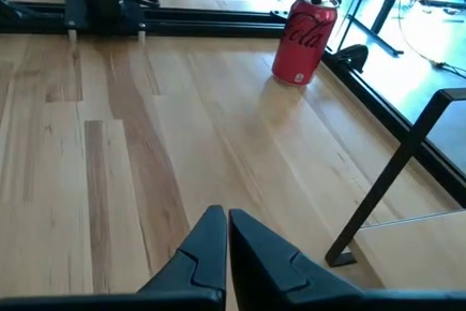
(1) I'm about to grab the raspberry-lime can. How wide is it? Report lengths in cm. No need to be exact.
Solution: 6 cm
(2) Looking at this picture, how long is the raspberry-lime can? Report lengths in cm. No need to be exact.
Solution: 11 cm
